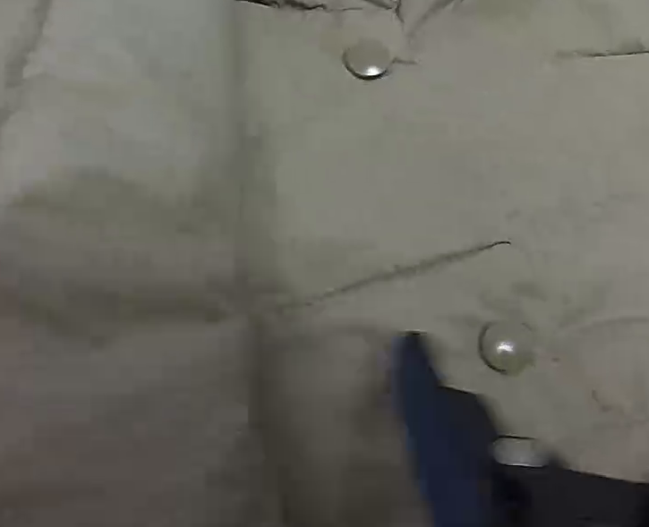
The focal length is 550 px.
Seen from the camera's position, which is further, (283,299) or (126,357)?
(283,299)

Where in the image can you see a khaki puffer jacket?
(186, 148)

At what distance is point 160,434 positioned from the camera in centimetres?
8.6

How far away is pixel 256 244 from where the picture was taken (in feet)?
0.444

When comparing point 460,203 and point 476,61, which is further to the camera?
point 476,61

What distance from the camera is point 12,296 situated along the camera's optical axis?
0.263 feet

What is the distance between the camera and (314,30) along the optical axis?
0.168 metres

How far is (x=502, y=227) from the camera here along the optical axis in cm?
15.8

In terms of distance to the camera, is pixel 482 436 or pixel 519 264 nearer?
pixel 482 436

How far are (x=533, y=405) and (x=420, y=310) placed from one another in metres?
0.041

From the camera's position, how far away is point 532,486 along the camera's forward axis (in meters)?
0.076

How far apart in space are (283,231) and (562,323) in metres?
0.084

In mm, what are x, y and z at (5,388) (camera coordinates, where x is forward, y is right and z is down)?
(75, -49, 21)

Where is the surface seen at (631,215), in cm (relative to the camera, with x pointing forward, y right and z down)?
(17.4, 10.9, -1.4)

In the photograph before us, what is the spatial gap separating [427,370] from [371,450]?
27 millimetres

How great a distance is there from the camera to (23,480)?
70 mm

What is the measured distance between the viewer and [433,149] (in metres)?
0.164
